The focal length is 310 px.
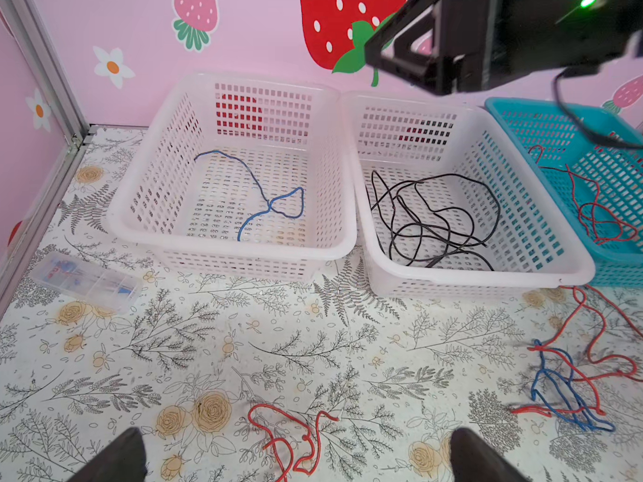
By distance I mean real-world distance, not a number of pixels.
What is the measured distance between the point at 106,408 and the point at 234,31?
0.54m

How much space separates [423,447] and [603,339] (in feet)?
1.02

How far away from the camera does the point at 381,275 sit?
35.9 centimetres

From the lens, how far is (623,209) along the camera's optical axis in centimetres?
58.4

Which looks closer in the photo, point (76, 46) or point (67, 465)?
point (67, 465)

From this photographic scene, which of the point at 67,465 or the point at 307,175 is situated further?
the point at 307,175

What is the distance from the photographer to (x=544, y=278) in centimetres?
34.6

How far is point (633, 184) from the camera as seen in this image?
579 millimetres

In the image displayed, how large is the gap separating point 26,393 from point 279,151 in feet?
1.55

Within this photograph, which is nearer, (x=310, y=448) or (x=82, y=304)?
(x=310, y=448)

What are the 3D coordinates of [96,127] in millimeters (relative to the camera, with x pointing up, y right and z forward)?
(200, -427, 580)

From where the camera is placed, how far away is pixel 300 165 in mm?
569

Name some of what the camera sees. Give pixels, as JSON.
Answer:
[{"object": "blue cable", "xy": [270, 205]}, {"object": "loose red cable", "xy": [286, 449]}, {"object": "clear plastic box", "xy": [85, 282]}]

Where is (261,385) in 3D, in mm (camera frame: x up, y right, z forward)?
(-149, -67, 331)

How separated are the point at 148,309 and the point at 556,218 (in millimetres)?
513

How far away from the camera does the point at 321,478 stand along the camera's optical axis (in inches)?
11.31

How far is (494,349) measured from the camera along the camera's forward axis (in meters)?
0.41

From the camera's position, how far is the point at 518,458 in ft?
1.08
